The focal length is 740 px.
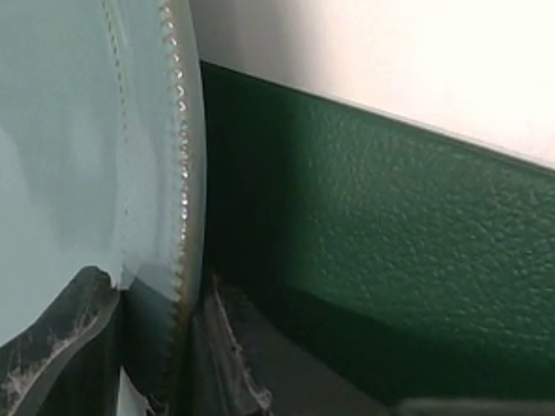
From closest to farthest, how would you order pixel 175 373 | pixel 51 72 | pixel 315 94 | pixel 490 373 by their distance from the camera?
pixel 175 373
pixel 490 373
pixel 315 94
pixel 51 72

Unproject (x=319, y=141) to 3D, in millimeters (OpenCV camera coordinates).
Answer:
(7, -12, 129)

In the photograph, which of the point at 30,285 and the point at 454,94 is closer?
the point at 454,94

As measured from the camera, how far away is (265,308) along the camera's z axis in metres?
0.140

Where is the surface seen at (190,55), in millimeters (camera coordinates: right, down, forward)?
(-15, -27, 127)

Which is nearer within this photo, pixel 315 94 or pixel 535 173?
pixel 535 173

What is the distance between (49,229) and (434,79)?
10.9cm

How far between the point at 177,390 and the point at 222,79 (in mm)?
77

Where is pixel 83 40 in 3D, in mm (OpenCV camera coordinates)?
(-45, -39, 165)

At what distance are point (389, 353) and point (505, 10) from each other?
5.5 centimetres

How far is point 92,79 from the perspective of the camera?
0.164 m

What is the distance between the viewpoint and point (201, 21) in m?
0.149

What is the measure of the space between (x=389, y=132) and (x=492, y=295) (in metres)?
0.029

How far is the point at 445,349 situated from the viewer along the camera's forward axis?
0.115m

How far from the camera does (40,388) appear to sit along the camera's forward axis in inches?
3.08

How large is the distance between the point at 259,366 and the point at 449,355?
0.036 metres

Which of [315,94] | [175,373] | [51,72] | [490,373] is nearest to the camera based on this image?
[175,373]

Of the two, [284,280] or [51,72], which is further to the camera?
[51,72]

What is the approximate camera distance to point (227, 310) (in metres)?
0.114

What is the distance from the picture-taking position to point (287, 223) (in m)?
0.135

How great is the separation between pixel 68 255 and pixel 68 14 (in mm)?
58

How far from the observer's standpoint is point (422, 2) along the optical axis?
0.380ft

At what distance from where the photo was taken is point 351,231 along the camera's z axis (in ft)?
0.413
